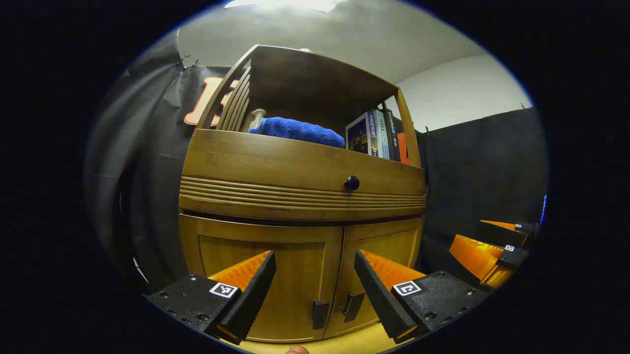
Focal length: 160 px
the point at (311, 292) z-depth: 22.9cm
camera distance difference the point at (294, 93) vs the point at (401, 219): 24.2cm
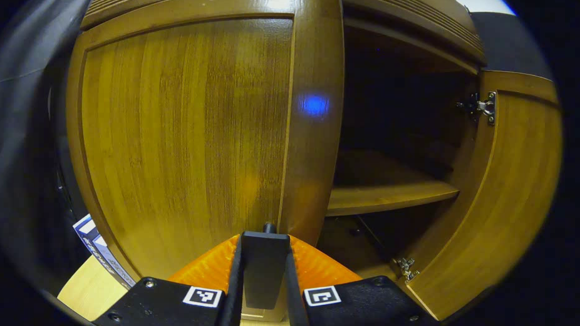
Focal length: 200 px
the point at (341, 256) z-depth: 43.8cm
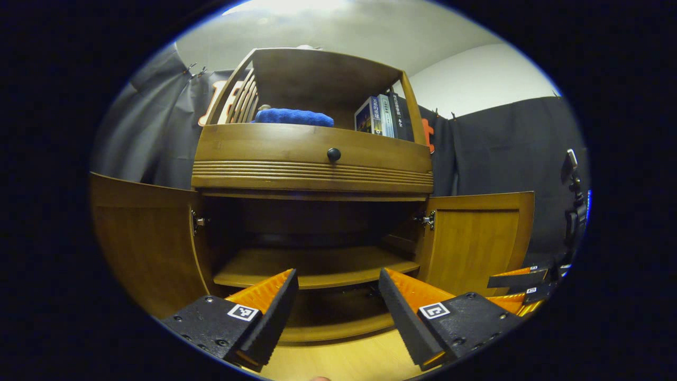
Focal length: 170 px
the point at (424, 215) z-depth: 37.3cm
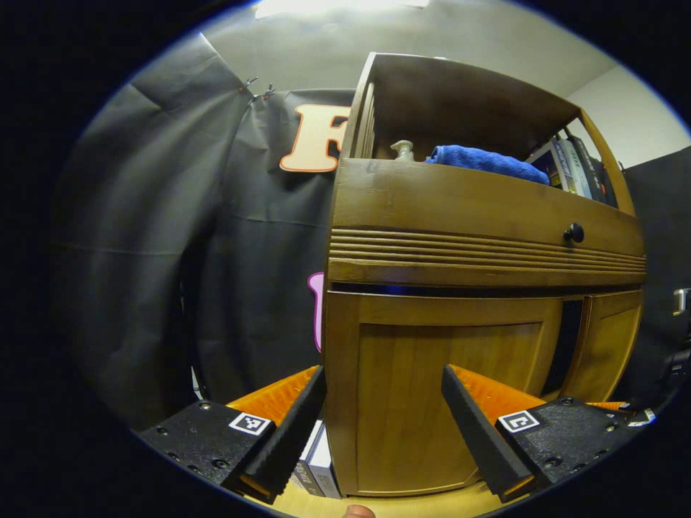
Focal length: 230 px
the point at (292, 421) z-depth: 8.0cm
